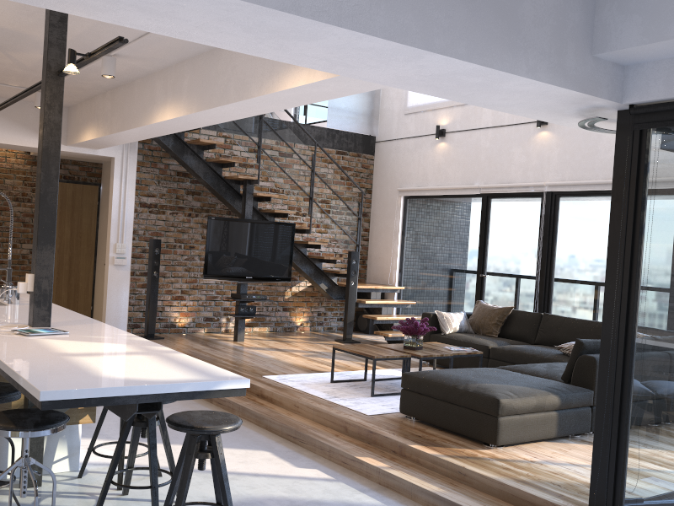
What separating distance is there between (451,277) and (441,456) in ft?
17.9

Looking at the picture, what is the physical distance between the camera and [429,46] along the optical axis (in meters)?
2.93

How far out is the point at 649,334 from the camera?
12.0 ft

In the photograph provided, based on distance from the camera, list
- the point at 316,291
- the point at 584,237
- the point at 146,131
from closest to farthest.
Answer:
1. the point at 146,131
2. the point at 584,237
3. the point at 316,291

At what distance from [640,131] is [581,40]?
598 millimetres

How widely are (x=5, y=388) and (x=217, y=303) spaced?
20.1ft

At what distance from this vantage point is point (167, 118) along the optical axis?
20.5 ft

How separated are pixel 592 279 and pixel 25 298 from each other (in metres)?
5.73

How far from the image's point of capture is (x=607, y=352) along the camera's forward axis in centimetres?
379

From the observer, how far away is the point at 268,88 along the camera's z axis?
486cm

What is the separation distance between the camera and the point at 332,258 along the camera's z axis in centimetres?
987

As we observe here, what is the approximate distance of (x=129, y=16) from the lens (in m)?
2.72

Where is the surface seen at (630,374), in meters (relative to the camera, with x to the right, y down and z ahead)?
(1.46, 0.61, 3.72)

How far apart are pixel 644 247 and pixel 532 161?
17.4 ft

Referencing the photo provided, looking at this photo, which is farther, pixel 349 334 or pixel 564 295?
pixel 349 334

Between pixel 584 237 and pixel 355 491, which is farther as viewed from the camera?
pixel 584 237

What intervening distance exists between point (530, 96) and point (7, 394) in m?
2.96

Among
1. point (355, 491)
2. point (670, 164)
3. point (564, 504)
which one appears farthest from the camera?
point (355, 491)

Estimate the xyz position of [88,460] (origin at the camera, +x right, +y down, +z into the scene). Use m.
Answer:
(-1.59, 1.32, 4.77)

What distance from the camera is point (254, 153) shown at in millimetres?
9060

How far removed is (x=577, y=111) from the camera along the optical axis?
3.91 meters

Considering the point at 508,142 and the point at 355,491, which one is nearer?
the point at 355,491

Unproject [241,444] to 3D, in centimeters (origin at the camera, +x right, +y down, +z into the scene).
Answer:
(-69, 138, 537)
